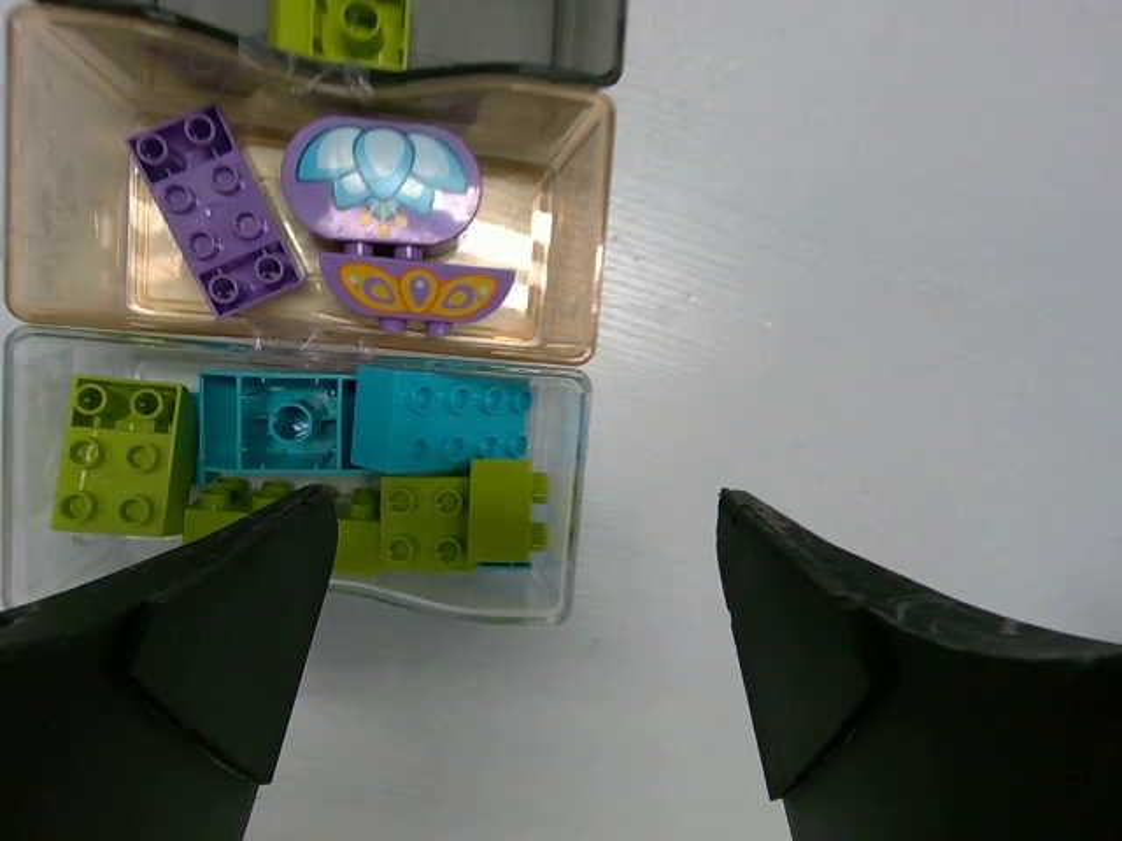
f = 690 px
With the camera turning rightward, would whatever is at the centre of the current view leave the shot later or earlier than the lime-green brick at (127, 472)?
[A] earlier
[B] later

[B] later

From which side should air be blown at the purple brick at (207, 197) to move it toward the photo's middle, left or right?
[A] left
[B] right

[A] left

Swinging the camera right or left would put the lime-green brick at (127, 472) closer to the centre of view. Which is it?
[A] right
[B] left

[B] left

